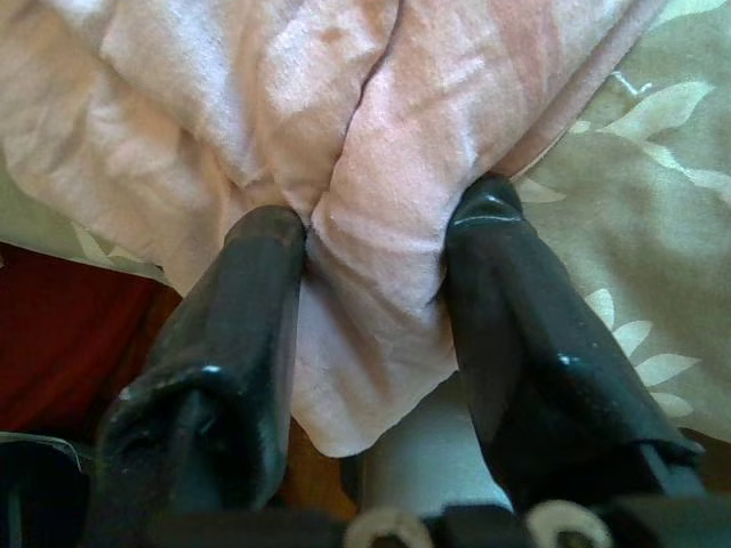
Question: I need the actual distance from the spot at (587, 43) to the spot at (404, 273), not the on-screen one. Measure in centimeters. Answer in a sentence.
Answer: The Euclidean distance from the spot at (587, 43) to the spot at (404, 273) measures 5 centimeters.

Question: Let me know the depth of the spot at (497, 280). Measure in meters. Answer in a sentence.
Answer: Seen from the camera, the spot at (497, 280) lies at a depth of 0.06 meters.

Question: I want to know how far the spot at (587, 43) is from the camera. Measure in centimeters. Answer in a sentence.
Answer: From the viewpoint of this photo, the spot at (587, 43) is 8 centimeters away.

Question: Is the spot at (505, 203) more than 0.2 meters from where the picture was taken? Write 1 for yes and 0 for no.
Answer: 0

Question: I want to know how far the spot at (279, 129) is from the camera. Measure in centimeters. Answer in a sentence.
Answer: The spot at (279, 129) appears at a camera distance of 8 centimeters.

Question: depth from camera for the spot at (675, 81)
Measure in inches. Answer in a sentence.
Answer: The z-distance from the camera to the spot at (675, 81) is 3 inches.

